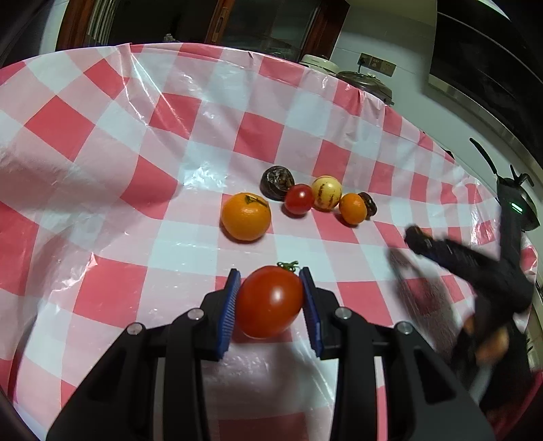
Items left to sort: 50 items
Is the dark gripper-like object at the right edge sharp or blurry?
Blurry
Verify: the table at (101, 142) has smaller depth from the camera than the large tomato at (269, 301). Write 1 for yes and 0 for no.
0
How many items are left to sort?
50 items
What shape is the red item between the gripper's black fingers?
Round, like a ball
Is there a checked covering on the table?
Yes, the table has a checked covering on it.
